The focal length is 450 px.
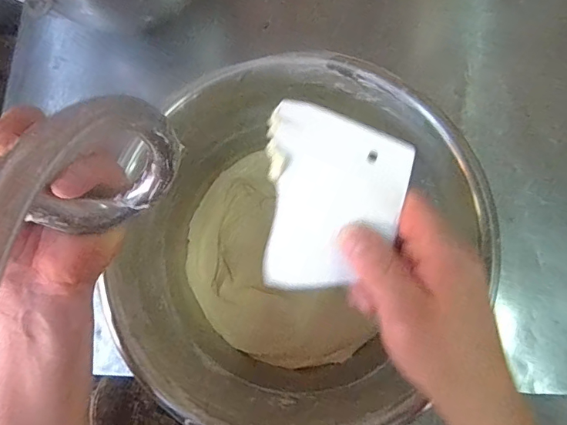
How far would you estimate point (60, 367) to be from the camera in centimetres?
30.3

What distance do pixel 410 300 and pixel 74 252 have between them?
0.202m

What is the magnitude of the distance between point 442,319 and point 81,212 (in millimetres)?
216

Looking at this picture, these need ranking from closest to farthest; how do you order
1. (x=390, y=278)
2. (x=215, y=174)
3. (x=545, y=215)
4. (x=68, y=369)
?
(x=390, y=278) < (x=68, y=369) < (x=215, y=174) < (x=545, y=215)

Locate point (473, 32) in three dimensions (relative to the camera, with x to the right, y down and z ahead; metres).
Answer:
(0.458, -0.434, 1.038)

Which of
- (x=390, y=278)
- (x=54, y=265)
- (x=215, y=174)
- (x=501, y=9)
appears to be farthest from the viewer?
(x=501, y=9)

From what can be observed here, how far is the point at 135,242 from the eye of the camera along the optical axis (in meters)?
0.464

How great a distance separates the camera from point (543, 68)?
0.991 metres

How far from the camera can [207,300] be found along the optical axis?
0.593 m

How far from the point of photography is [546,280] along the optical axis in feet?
2.236

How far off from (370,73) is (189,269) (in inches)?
13.79

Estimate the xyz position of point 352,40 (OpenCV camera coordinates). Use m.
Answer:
(0.178, -0.445, 1.122)

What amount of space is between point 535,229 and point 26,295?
2.249 feet

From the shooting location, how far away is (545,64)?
98.3cm

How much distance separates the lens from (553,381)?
0.660 meters

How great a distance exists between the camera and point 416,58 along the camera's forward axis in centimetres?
114.1

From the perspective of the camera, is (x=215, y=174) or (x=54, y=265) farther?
(x=215, y=174)

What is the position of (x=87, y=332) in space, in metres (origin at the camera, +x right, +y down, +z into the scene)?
(-0.133, 0.081, 0.314)

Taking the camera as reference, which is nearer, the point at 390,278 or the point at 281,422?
the point at 390,278

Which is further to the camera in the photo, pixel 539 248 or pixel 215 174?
pixel 539 248

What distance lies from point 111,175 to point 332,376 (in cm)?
42.3

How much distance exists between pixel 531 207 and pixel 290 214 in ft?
1.891

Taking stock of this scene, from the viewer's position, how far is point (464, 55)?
1.085 m
